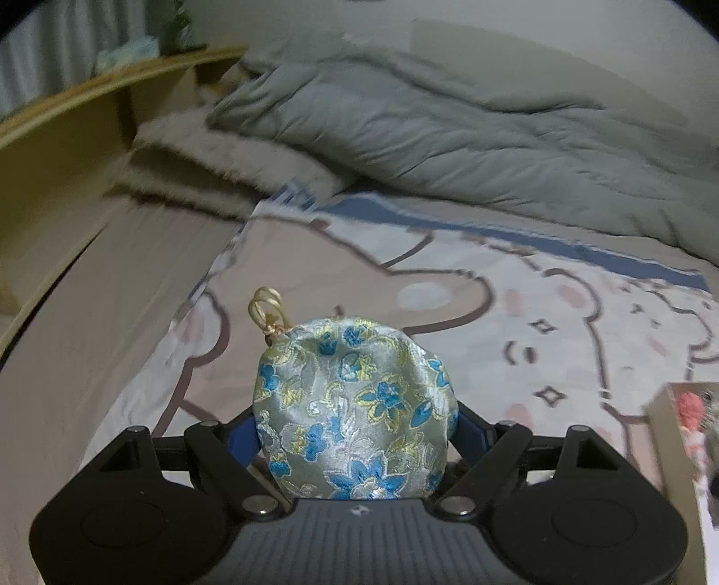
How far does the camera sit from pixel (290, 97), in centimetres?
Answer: Estimated at 47.7 cm.
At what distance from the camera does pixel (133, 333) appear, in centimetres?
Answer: Somewhere near 35.9 cm.
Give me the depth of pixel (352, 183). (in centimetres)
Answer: I'd estimate 64.0 cm.
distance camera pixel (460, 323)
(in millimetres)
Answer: It's 373 mm away.
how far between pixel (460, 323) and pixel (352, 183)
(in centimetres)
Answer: roughly 41.5 cm
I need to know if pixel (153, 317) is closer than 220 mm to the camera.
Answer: No.
